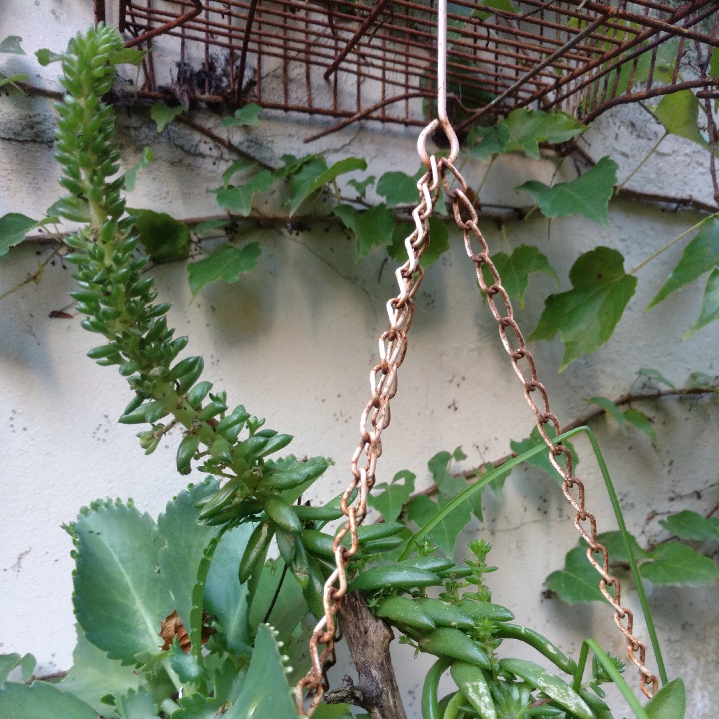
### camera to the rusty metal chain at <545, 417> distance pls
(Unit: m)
Around 0.347 meters.

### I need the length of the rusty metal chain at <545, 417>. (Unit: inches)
Roughly 12.3 inches at its longest.

